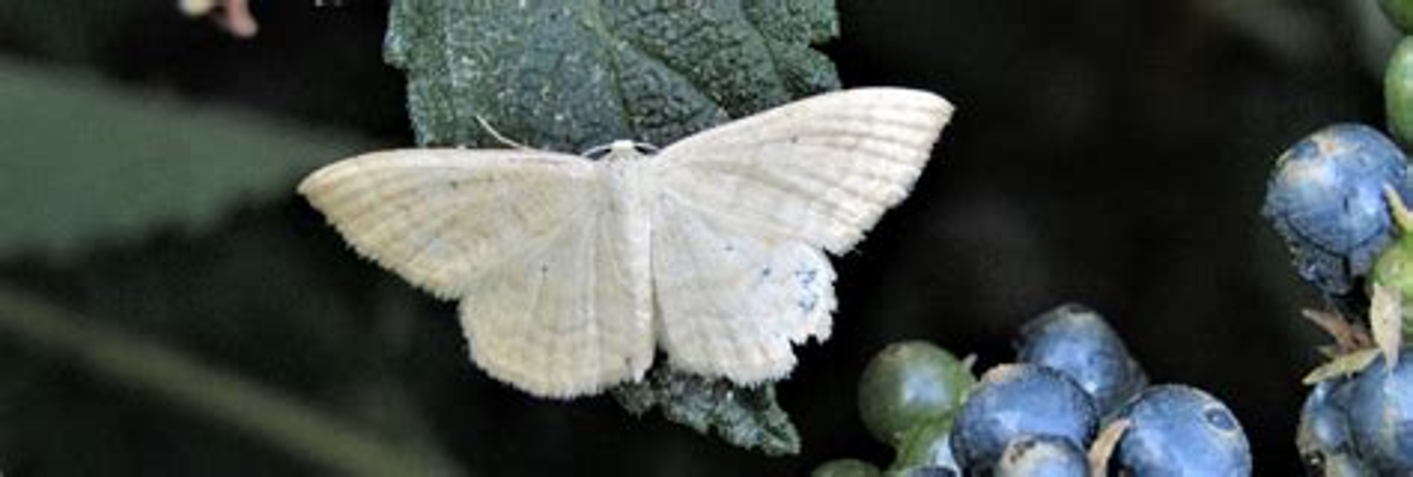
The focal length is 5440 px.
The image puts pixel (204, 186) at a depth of 24.0 cm.
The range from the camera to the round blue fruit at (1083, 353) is 21.2 cm.
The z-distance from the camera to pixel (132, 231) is 24.2 cm.
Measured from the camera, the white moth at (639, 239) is 20.9 cm away.
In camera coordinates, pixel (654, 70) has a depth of 21.3 cm.
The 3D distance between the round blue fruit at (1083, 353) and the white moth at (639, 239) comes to 1.8 cm.
